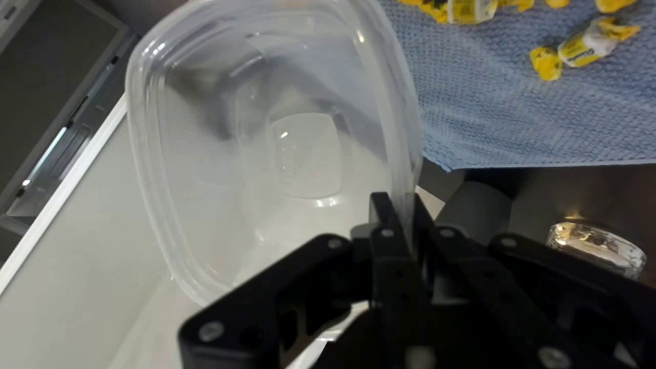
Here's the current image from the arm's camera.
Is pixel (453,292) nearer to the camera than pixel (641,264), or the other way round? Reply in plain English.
From the camera's viewpoint, the closer of pixel (641,264) and pixel (453,292) is pixel (453,292).
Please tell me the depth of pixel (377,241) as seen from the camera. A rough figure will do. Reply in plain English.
Looking through the camera, pixel (377,241) is about 5 inches away.
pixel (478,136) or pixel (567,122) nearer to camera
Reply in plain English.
Of pixel (478,136) and pixel (567,122), the one in front from the camera's view is pixel (567,122).
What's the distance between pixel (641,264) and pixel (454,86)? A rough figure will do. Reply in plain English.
In the real scene, pixel (641,264) and pixel (454,86) are separated by 12 inches, point to point.
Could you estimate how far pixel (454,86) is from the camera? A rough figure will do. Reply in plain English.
From the lens, pixel (454,86) is about 11 inches away.
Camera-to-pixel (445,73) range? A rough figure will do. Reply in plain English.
Pixel (445,73) sits 11 inches from the camera.
